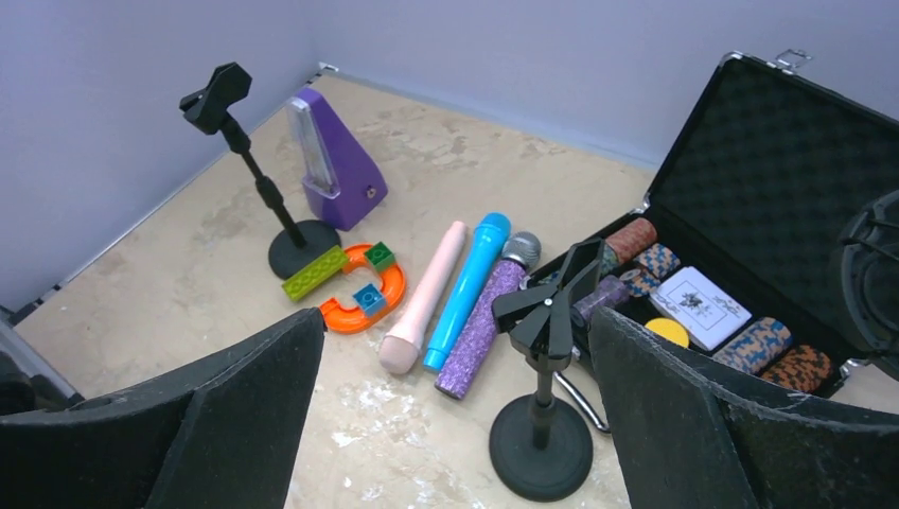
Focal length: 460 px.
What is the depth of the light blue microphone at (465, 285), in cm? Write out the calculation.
Real size ~ 23.1 cm
Edge pixels: (425, 368), (500, 214)
Apparent size = sqrt((500 - 425)**2 + (368 - 214)**2) = 171 px
Distance from the camera = focal length * real size / apparent size = 460 * 23.1 / 171 = 62.1 cm
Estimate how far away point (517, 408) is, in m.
0.510
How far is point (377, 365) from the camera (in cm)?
57.6
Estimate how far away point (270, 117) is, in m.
0.924
